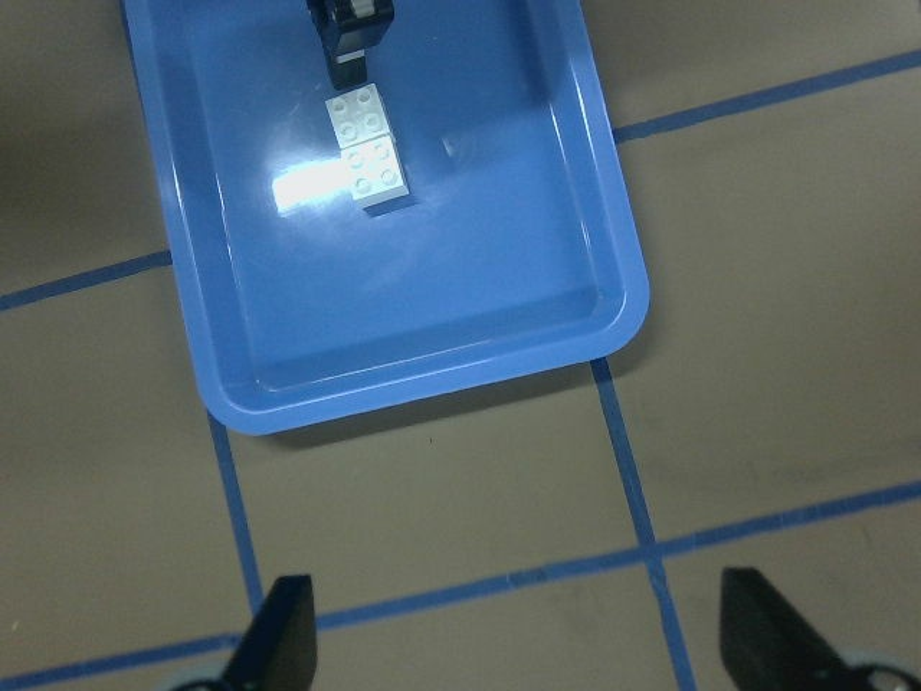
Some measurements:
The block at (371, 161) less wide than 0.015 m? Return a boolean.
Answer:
false
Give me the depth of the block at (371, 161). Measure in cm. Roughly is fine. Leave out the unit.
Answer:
40
